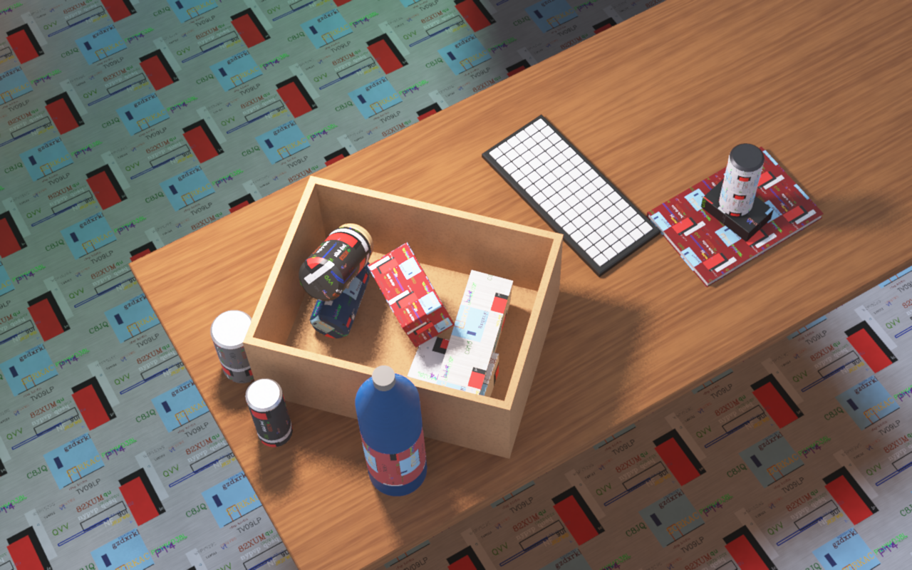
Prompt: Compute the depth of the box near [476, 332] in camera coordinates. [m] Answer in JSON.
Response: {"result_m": 2.26}

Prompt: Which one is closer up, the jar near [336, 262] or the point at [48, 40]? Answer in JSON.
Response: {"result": "jar near [336, 262]"}

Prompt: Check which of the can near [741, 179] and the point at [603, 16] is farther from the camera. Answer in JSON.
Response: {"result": "point at [603, 16]"}

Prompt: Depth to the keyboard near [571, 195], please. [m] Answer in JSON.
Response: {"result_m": 2.46}

